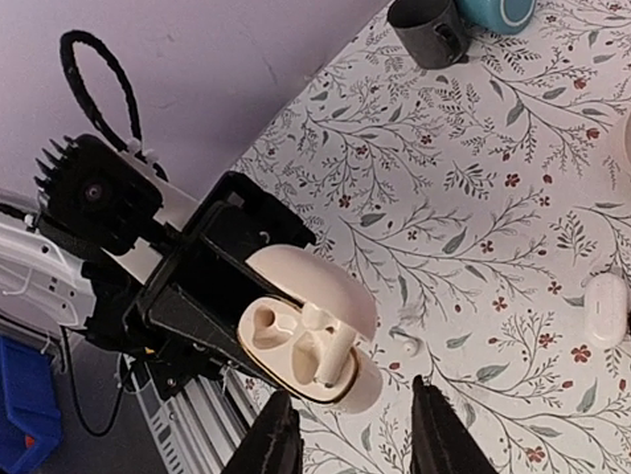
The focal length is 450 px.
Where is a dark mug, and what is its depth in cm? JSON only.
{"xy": [427, 37], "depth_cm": 54.8}
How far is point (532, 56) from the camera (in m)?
0.54
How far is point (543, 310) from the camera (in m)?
0.38
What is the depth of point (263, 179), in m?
0.66
